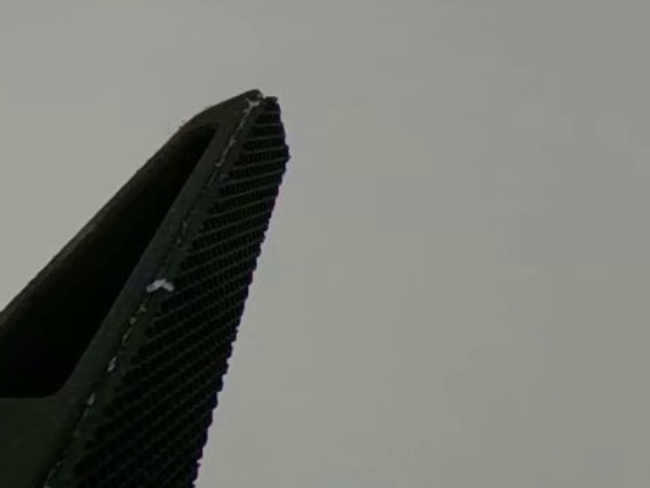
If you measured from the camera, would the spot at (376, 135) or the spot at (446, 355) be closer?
The spot at (446, 355).
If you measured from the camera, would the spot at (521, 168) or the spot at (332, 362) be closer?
The spot at (332, 362).
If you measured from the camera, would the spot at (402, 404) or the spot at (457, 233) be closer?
The spot at (402, 404).
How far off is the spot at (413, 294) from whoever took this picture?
28.3cm.
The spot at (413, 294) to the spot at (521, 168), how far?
6.7cm.
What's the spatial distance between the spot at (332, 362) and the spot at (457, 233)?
6.1cm.
